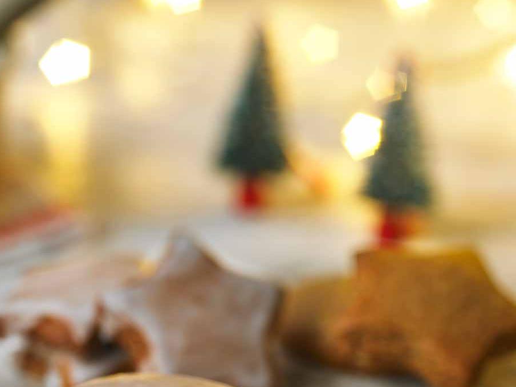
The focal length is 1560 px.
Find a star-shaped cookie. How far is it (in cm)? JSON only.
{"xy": [200, 322], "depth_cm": 60.0}
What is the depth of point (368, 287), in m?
0.627
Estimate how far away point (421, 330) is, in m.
0.608
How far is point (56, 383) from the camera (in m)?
0.623
